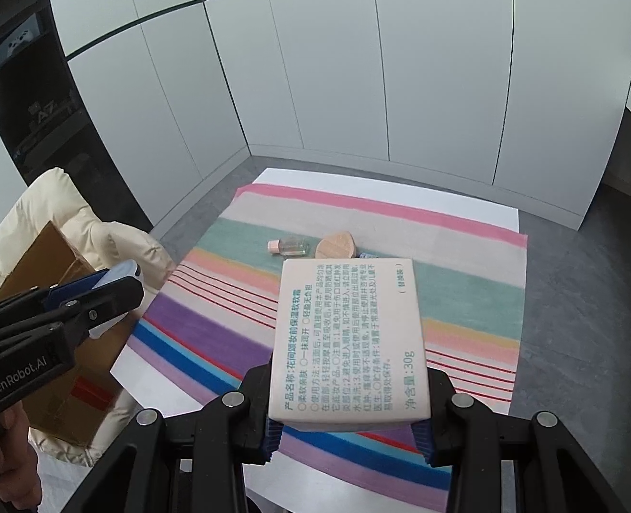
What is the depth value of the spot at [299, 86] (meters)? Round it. Looks like 1.18 m.
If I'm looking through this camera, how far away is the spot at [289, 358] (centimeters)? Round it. Roughly 7 cm.
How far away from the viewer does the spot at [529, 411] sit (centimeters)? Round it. It's about 55 cm away.
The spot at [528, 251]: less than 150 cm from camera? Yep.
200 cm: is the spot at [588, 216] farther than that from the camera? Nope.
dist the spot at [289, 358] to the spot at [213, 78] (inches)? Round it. Best guess: 65 in.
